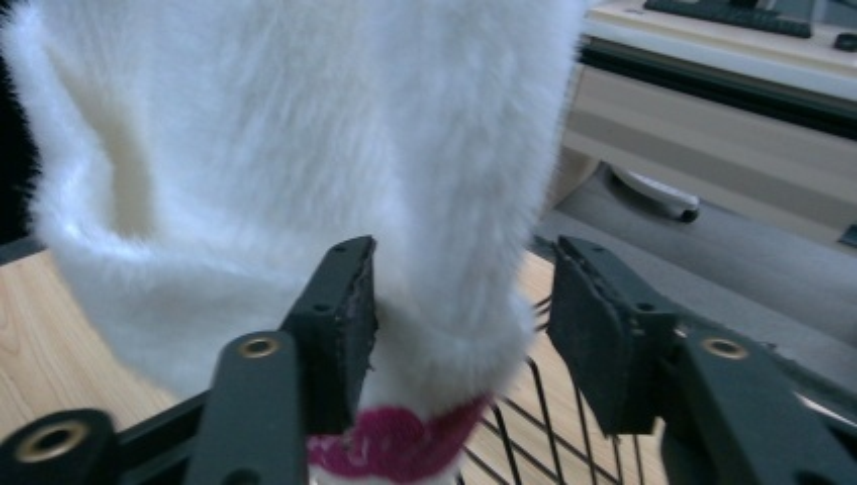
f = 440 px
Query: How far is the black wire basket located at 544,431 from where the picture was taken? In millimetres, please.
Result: Around 372 millimetres
